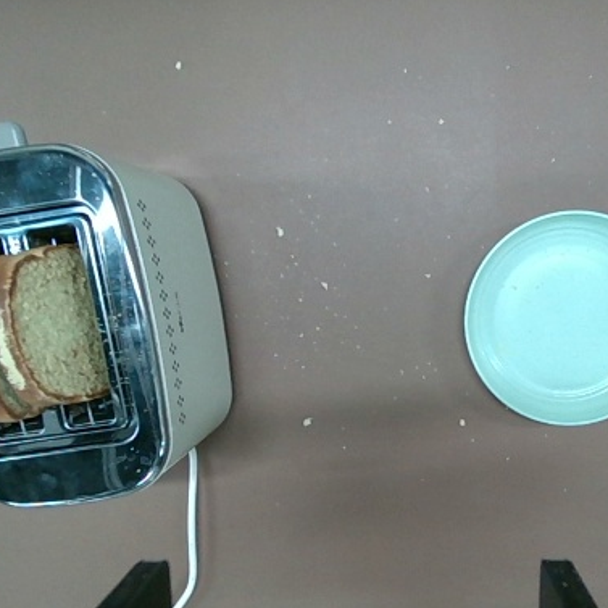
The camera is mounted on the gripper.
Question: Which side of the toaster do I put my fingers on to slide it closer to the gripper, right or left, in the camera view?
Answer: Left

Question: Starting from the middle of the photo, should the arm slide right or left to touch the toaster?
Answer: Left

